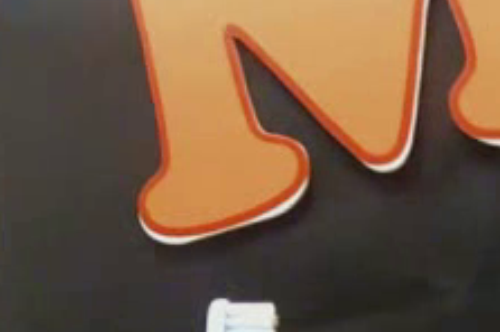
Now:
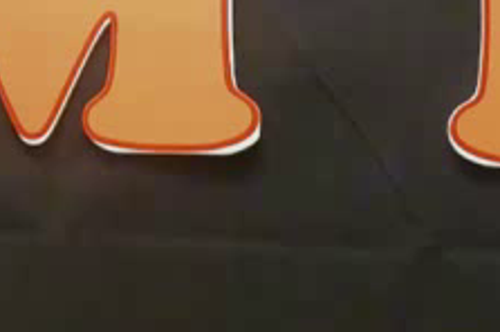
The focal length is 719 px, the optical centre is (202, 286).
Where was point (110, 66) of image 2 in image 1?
[463, 31]
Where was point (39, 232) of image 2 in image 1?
[436, 297]
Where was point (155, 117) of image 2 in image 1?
out of view
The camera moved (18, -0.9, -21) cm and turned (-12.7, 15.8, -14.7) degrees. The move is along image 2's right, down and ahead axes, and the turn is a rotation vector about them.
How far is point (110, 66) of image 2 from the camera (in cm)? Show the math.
Same point in image 1: (463, 31)
Lens distortion: too large to triangulate
Estimated depth ~ 58.9 cm
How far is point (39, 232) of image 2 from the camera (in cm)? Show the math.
Same point in image 1: (436, 297)
Lens distortion: too large to triangulate
Estimated depth ~ 63.6 cm
